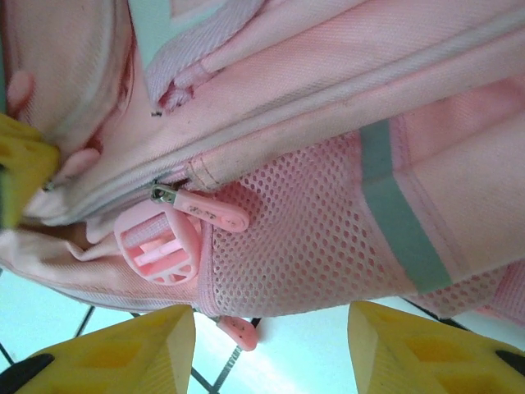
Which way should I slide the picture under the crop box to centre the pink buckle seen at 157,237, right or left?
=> Right
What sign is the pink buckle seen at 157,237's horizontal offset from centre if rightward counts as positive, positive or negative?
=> Negative
